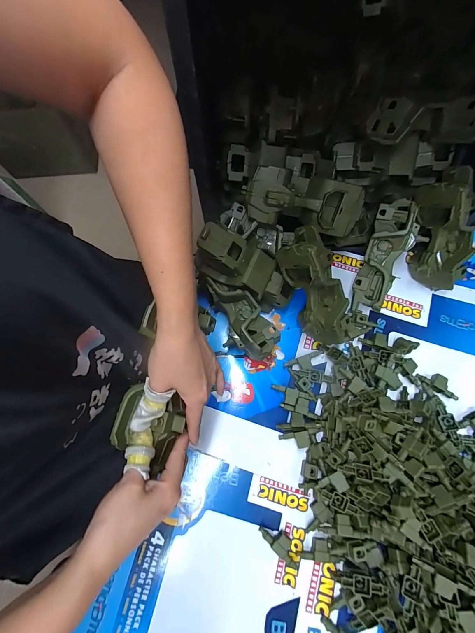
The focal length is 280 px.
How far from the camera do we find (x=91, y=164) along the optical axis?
1.427 m

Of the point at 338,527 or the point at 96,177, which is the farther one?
the point at 96,177

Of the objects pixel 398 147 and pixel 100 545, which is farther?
pixel 398 147

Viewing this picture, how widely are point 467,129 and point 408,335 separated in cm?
31.0

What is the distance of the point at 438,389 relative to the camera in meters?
0.444

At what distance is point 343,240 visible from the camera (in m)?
0.473

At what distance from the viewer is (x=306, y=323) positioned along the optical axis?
43.2 cm

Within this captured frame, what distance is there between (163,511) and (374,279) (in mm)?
415

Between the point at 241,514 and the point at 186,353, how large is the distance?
316 millimetres

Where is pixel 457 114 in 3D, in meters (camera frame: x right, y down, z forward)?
(0.298, -0.274, 0.375)

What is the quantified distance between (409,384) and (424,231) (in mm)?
247

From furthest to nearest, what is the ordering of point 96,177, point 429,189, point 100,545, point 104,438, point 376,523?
point 96,177 > point 429,189 > point 376,523 > point 104,438 > point 100,545

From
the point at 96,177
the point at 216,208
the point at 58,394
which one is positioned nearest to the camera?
the point at 58,394

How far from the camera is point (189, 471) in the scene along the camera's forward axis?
1.431 ft

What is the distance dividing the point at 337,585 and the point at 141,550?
283 millimetres

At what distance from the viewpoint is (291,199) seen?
1.323 ft

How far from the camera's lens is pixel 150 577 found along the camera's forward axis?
39.8cm

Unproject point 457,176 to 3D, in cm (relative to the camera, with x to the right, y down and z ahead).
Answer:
(31.1, -19.8, 39.3)

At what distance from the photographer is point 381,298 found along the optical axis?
43.1 centimetres

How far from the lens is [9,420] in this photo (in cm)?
15.2

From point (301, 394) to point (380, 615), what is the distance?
278 mm

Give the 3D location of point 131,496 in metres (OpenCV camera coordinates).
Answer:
(-0.091, 0.154, 0.238)

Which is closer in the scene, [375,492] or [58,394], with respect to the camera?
[58,394]
